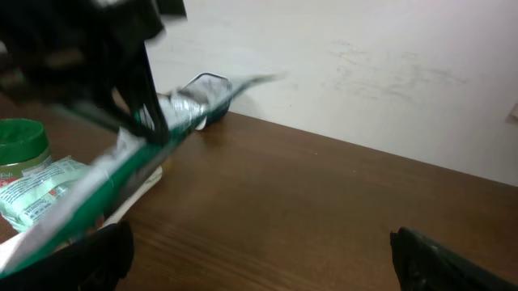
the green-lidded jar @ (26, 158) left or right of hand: left
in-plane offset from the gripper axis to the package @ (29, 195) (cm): 23.4 left and 8.7 down
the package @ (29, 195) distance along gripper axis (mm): 148
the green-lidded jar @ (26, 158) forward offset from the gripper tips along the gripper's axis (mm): 174
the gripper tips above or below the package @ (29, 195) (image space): below
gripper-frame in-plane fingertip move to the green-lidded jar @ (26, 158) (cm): 24.8 left and 5.8 down
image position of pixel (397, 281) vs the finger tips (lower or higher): lower
